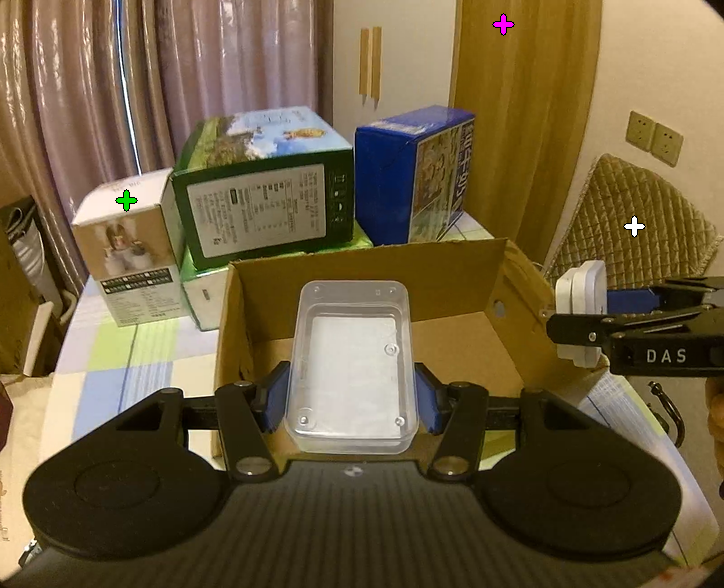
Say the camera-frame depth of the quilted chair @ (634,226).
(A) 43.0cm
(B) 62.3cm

B

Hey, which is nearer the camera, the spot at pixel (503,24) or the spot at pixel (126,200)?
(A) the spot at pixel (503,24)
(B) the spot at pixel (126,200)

B

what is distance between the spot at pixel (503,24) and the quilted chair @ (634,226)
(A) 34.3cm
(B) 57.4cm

B

